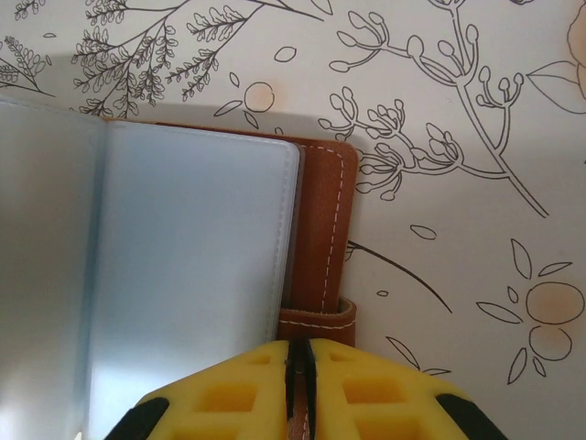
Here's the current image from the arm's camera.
Work out how far the card holder located at (320, 230) is from the camera's viewpoint. Round it. Write numbers in words.
Nine centimetres
What's the depth of the surface at (200, 127) in this frame? Round it. Write numbers in words.
Eleven centimetres
The surface at (492, 280) — depth? Round it. Write numbers in words.
Nine centimetres
If I'm looking through this camera, how far away is the surface at (187, 298)? Round it. Write numbers in words.
Ten centimetres
The surface at (96, 383) and the card holder located at (320, 230): distance? Round it. Write numbers in words.
Eight centimetres
Please report the distance between the lens and the surface at (102, 170). Round it. Write numbers in words.
Ten centimetres
How far into the scene is the surface at (96, 383), counting from the camera? Round it. Write numbers in words.
Ten centimetres
